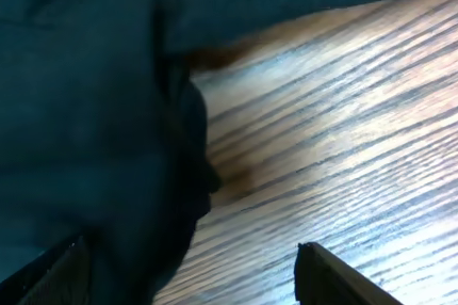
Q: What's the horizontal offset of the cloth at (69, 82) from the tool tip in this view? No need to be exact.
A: 4 cm to the left, more or less.
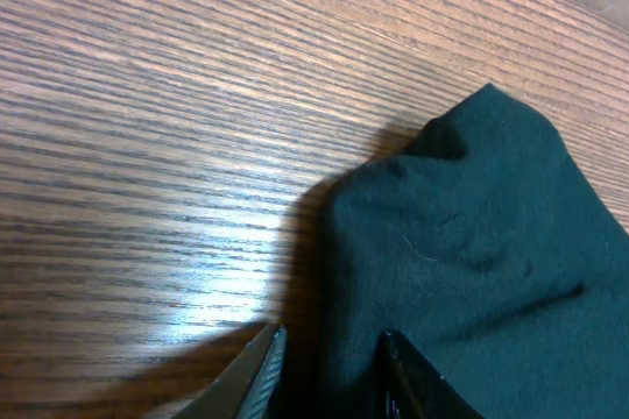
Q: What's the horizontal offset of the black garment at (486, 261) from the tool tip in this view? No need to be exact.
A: 6 cm to the right, more or less.
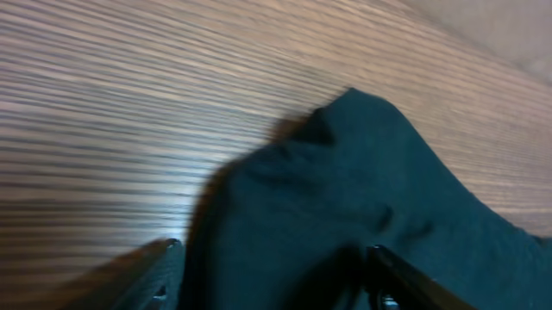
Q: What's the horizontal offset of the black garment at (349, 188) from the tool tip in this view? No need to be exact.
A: 4 cm to the right, more or less.
